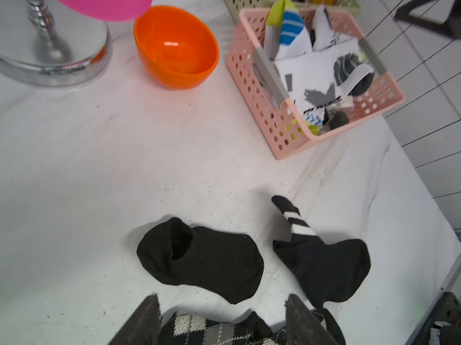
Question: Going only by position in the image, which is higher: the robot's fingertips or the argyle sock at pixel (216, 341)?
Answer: The robot's fingertips

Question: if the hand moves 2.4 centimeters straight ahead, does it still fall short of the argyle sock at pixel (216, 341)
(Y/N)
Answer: Y

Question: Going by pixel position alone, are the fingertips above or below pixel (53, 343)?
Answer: Above

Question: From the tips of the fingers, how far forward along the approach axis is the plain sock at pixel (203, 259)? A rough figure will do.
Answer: Approximately 12 centimeters

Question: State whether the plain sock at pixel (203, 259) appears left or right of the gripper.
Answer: Left

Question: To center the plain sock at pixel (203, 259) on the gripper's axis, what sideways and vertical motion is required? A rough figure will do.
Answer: Left 1 centimeter; down 9 centimeters

